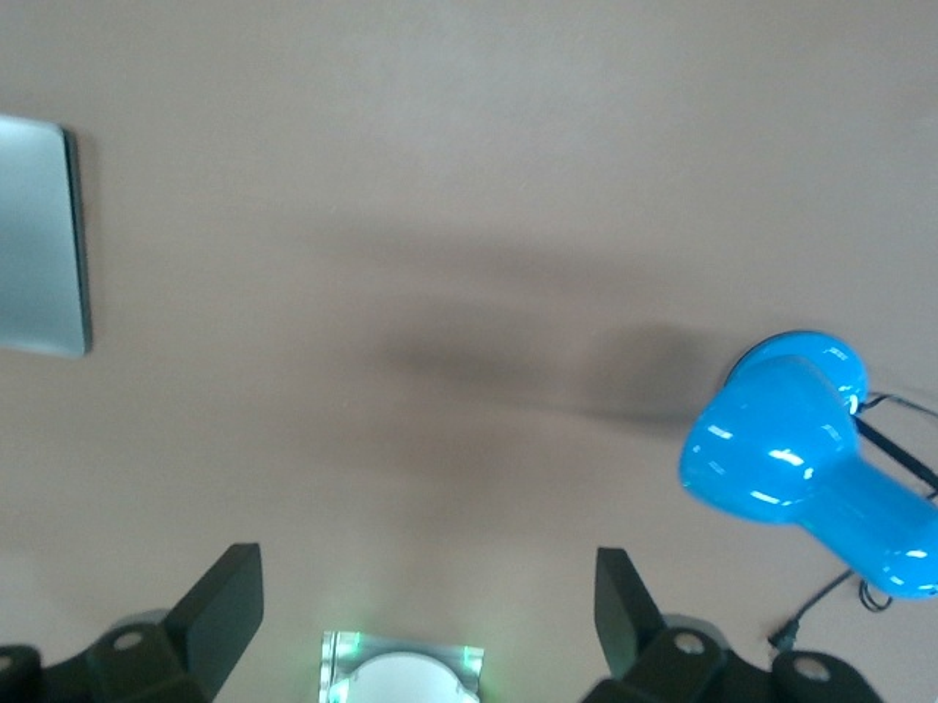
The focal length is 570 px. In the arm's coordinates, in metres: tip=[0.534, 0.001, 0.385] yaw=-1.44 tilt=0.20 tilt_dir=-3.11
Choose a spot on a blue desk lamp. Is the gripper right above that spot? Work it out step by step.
Blue desk lamp: at (792, 454)
Going straight down, the gripper lands at: (464, 287)
Offset right in the image ≈ 0.189 m
Offset up in the image ≈ -0.048 m
Image right, in the arm's axes = (cos(yaw), sin(yaw)) = (cos(-1.44), sin(-1.44)) = (0.130, -0.991)
Image up, in the arm's axes = (-sin(yaw), cos(yaw)) = (0.991, 0.130)
Move = offset right × image right + offset up × image up = 0.189 × (0.130, -0.991) + (-0.048) × (0.991, 0.130) = (-0.023, -0.194) m
Target = tip + move = (0.534, 0.001) + (-0.023, -0.194) = (0.511, -0.193) m
Distance to move = √((-0.023)² + (-0.194)²) = 0.195 m
Lined up (within 0.02 m)? 0.195 ≥ 0.02, so no
